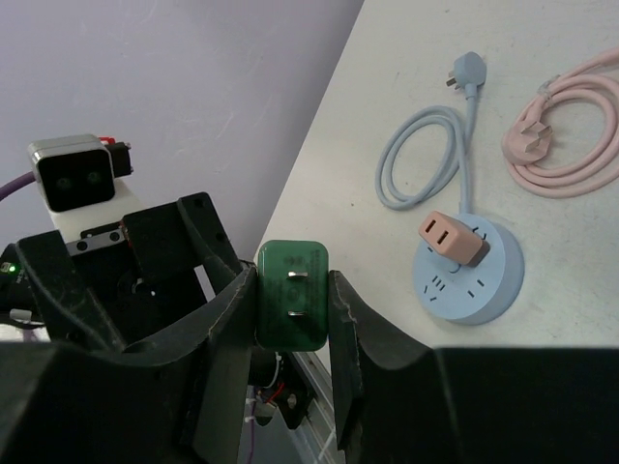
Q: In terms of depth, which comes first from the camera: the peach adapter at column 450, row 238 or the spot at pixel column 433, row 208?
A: peach adapter at column 450, row 238
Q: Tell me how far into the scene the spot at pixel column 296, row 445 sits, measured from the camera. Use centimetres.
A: 51.9
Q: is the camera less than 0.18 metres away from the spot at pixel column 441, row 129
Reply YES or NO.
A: NO
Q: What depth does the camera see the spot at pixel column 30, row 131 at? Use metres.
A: 0.622
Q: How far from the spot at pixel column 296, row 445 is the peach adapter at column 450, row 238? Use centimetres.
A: 38.1
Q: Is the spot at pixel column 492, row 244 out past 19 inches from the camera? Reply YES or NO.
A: NO
